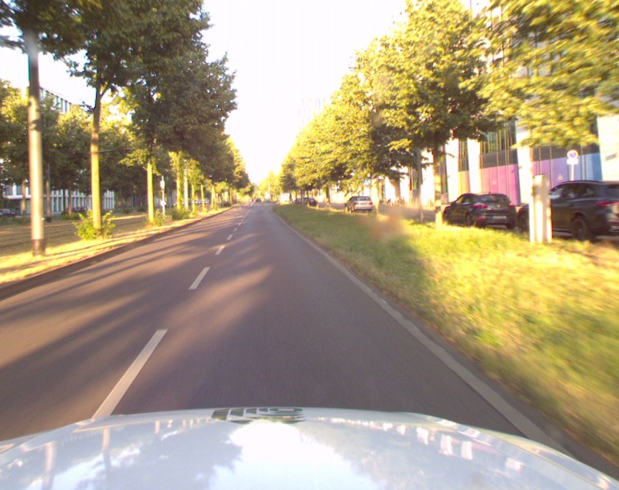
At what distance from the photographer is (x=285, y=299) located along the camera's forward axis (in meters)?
8.39

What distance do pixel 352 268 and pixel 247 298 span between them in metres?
3.71

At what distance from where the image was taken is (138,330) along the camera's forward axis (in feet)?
21.2

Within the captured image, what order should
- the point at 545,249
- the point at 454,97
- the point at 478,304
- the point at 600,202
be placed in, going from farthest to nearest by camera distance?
1. the point at 454,97
2. the point at 600,202
3. the point at 545,249
4. the point at 478,304

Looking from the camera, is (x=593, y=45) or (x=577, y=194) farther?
(x=577, y=194)

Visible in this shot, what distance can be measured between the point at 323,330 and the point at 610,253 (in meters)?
6.61

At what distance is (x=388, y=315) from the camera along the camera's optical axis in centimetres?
729

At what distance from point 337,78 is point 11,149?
23.2m

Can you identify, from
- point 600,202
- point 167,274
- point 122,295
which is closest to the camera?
point 122,295

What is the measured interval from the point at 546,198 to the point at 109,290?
503 inches

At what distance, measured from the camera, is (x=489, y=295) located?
783 cm

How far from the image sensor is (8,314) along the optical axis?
7.24 metres

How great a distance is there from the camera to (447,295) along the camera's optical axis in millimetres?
7939

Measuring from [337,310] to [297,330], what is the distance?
1.13 m

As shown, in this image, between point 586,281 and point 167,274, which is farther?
point 167,274

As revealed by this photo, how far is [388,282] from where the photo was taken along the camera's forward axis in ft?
30.9

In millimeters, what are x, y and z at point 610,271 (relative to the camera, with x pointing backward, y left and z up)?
(-9238, -4565, -357)

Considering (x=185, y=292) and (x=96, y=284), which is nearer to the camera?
(x=185, y=292)

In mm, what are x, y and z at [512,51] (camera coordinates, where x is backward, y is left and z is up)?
(-10755, -3765, 3642)

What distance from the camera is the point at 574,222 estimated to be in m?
15.4

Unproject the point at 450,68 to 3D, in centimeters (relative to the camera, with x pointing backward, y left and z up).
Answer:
(-1802, -439, 561)

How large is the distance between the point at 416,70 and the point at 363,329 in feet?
46.7

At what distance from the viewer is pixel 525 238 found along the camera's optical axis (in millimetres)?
14689
